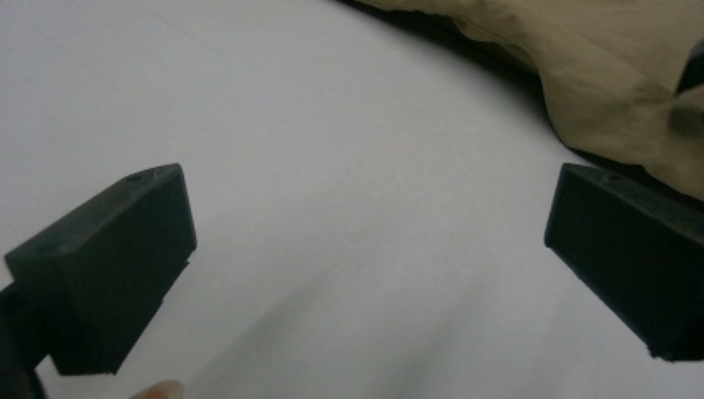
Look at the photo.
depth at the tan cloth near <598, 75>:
20.2 centimetres
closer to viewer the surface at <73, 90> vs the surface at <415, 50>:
the surface at <73, 90>
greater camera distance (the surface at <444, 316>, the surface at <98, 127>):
the surface at <98, 127>
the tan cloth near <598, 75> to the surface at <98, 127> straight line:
26.0 centimetres
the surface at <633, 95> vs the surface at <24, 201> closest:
the surface at <24, 201>
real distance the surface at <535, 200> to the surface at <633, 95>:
9.0 centimetres
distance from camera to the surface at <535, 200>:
17.1 centimetres
